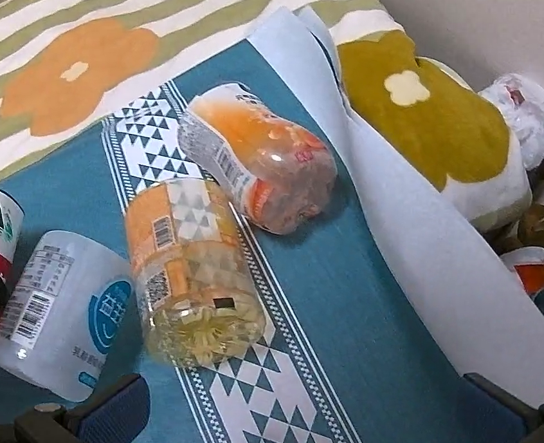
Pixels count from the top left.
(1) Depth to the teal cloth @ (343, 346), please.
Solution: 0.232m
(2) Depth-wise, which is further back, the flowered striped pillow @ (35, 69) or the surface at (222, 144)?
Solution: the flowered striped pillow @ (35, 69)
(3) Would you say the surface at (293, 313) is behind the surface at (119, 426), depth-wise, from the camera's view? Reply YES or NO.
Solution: YES
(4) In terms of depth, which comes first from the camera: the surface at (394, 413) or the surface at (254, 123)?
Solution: the surface at (394, 413)
